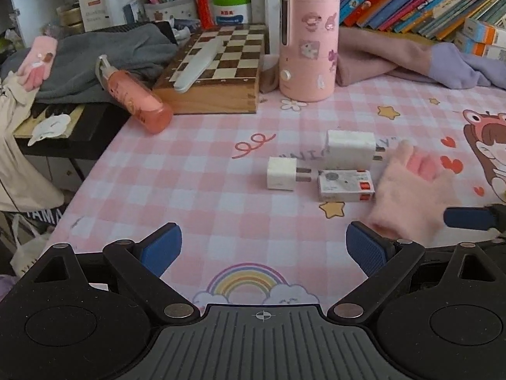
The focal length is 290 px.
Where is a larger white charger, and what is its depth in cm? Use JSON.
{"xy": [351, 147], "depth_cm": 28.1}
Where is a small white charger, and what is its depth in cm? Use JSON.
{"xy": [283, 174], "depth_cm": 28.0}
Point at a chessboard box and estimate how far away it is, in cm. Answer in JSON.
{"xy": [217, 70], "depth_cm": 39.6}
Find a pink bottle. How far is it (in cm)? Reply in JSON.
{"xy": [136, 99], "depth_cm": 34.8}
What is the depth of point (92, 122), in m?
0.38
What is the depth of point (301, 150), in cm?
33.7
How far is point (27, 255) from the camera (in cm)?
74.7
